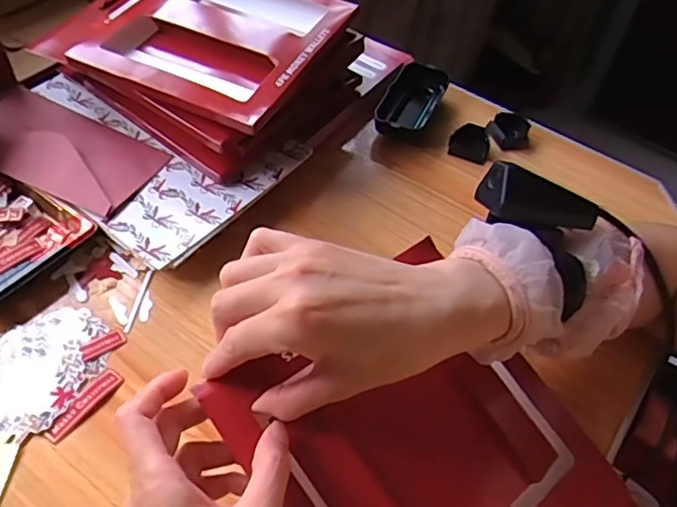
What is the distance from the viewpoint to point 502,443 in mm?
358

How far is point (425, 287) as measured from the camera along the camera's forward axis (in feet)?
1.002

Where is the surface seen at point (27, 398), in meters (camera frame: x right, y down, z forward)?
(-0.210, 0.098, 0.392)

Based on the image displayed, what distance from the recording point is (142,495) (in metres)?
0.267

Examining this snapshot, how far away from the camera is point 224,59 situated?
0.520 m

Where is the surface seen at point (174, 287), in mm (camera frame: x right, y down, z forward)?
(-130, 27, 460)

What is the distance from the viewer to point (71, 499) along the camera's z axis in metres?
0.359

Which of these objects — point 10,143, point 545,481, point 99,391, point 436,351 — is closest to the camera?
point 436,351

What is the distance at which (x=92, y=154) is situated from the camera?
501 millimetres

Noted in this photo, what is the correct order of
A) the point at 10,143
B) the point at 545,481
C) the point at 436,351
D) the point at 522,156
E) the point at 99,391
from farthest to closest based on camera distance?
the point at 522,156 > the point at 10,143 > the point at 99,391 > the point at 545,481 > the point at 436,351

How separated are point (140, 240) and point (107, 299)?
0.052 metres

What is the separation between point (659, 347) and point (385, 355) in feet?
0.840

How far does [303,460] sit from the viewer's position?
1.055 feet

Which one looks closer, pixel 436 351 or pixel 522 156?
pixel 436 351

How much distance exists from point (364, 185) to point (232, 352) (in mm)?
286

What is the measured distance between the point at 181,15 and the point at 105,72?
11.7 centimetres

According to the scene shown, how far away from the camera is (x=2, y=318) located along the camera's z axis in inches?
17.05

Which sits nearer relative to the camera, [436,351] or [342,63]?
[436,351]

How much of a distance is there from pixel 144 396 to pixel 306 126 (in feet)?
1.108

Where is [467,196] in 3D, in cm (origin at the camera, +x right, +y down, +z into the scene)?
(12.0, -5.3, 54.1)

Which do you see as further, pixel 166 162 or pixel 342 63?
pixel 342 63

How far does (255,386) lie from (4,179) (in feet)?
1.066

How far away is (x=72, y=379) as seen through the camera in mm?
404
